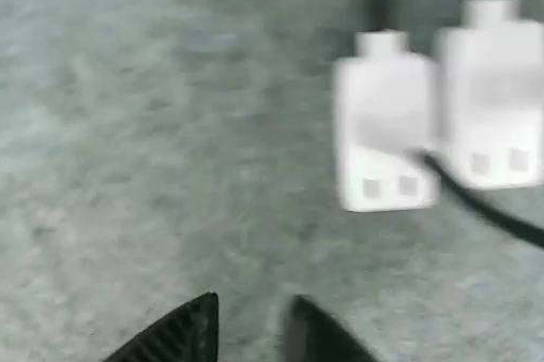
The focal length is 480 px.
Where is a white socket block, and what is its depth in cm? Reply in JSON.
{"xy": [384, 84], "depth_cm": 15.0}
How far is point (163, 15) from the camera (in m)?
0.16
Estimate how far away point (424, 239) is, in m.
0.20
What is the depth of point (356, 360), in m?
0.10
